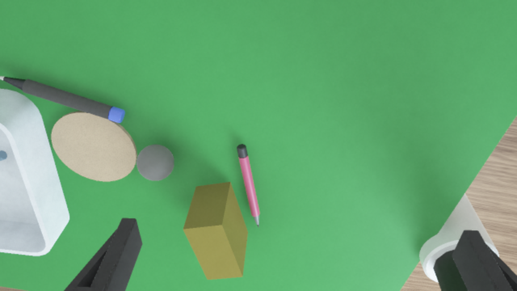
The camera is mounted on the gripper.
| Euclidean distance to the ball from fingertips (meters) | 0.29 |
| forward gap from the gripper tips along the gripper's axis to the pen seen at [248, 182] (meters) | 0.24 |
| the pen seen at [248, 182] lateral position vs fingertips (meters) | 0.03 left |
